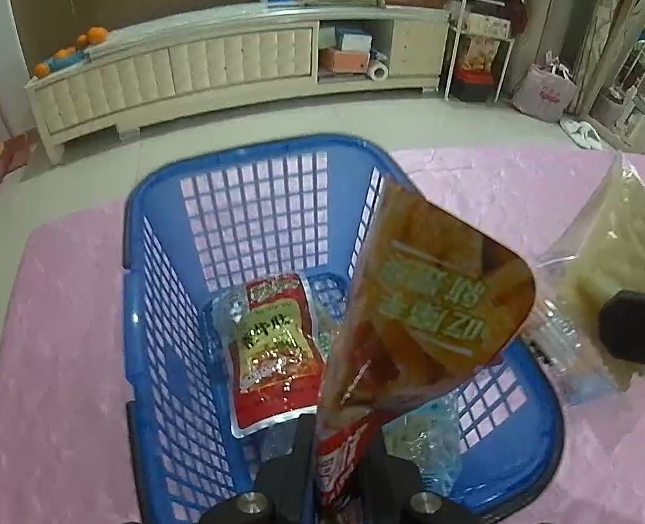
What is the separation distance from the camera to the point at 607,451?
9.21 inches

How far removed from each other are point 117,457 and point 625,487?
1.310ft

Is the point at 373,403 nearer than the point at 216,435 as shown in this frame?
Yes

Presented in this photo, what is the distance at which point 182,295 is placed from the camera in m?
0.277

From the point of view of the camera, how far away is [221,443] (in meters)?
0.230

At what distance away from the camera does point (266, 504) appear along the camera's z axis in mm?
70

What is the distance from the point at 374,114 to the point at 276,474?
1.522m

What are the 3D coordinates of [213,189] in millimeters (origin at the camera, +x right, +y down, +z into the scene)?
(-76, -52, 271)

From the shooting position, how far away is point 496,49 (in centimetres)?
145.1

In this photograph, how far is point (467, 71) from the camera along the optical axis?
1517 mm

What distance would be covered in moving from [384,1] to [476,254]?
5.284 feet

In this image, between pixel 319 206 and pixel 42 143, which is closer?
pixel 319 206

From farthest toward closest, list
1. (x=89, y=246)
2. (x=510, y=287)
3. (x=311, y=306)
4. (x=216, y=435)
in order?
(x=89, y=246), (x=311, y=306), (x=216, y=435), (x=510, y=287)

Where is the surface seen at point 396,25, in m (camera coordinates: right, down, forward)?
(0.270, -0.933, 1.342)

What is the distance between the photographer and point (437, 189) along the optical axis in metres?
0.418

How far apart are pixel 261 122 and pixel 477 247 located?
1440 mm

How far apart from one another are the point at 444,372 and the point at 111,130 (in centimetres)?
168.7

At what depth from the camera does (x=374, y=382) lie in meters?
0.079

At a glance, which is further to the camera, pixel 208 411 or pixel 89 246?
pixel 89 246

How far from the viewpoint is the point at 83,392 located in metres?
0.270

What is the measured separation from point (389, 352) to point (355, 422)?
19mm

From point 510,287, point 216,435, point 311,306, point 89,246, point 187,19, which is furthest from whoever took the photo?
point 187,19

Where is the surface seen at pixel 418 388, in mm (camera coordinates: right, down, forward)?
(20, 26, 78)
